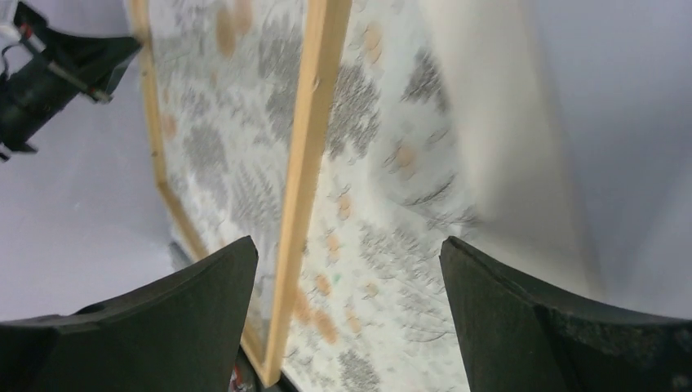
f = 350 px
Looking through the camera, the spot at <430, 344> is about nineteen centimetres away.
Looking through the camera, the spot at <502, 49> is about thirteen centimetres away.
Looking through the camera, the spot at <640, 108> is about ten centimetres away.
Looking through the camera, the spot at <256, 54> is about twenty-six centimetres away.
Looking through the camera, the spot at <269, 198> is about thirty centimetres away.
